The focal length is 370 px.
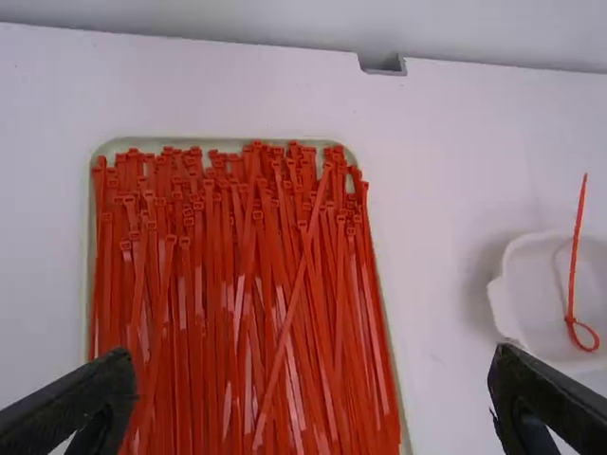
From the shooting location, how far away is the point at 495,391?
92 mm

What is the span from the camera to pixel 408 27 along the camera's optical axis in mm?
471

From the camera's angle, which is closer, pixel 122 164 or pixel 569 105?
pixel 122 164

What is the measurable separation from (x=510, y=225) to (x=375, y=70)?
0.258 metres

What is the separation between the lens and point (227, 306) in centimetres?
32.0

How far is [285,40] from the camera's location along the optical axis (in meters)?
0.459

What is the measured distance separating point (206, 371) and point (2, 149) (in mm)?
264

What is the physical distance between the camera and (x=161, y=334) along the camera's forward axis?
11.90 inches

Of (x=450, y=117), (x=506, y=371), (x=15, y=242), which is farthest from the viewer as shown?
(x=450, y=117)

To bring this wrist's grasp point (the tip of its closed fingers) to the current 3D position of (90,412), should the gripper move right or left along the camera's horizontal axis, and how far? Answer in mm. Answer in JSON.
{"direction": "left", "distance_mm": 46}

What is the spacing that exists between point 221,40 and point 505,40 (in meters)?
0.394

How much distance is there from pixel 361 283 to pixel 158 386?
7.86 inches

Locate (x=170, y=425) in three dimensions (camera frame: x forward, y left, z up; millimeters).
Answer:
(287, 111, -152)

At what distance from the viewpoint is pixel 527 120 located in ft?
1.712

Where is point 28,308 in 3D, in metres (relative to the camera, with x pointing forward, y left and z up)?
(0.292, 0.225, -0.062)

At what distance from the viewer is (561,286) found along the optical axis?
442mm

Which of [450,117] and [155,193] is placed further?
[450,117]

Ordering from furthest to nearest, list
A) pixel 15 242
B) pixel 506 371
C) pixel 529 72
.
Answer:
pixel 529 72
pixel 15 242
pixel 506 371

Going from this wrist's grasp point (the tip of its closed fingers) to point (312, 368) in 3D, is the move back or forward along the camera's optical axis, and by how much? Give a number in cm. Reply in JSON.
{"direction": "forward", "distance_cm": 23.0}

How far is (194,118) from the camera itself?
38.2cm

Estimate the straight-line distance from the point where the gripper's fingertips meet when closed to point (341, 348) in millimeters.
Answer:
255

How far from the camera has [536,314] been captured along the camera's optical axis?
421 millimetres

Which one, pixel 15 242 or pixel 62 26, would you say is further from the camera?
pixel 62 26

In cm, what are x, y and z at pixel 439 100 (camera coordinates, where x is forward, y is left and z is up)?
(48.7, -16.9, 17.3)

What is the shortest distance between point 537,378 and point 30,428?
0.307 feet

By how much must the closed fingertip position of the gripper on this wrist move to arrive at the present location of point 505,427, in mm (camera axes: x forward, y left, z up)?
(-7, -46, -12)

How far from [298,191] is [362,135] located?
0.414 ft
